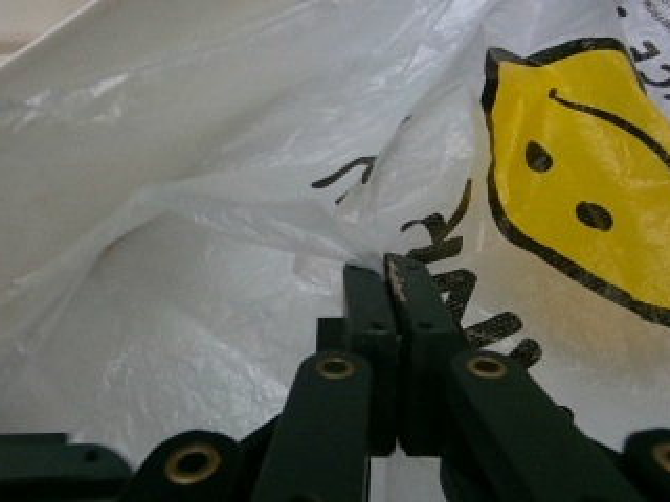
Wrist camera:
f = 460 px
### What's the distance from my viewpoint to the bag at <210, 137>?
It's roughly 21.3 centimeters from the lens.

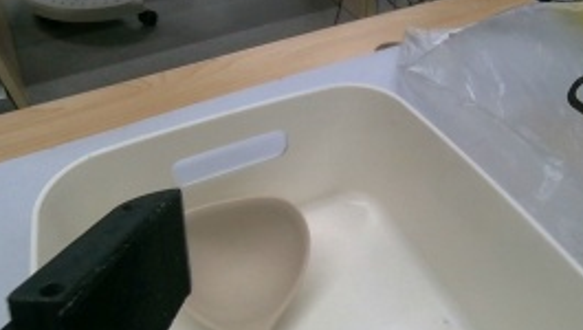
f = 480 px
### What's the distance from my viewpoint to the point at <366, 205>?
It's roughly 33.6 centimeters from the lens.

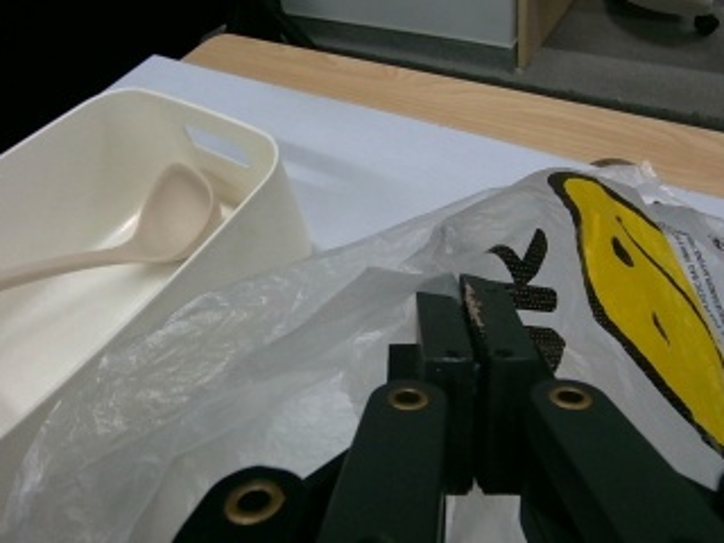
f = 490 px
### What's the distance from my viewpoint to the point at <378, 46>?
It's roughly 167.4 centimeters from the lens.

